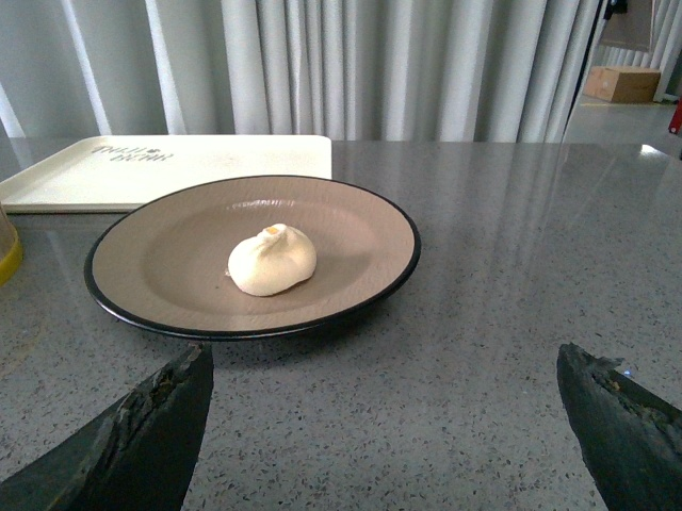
How far does the TCP still need to travel forward to reach the level of the plate at <155, 268>?
1: 68 mm
2: 110 mm
3: 179 mm
3: 179 mm
By how much, and which way, is the plate at <155, 268> off to the side of the gripper?
1: left: 140 mm
2: right: 140 mm
1: left: 140 mm
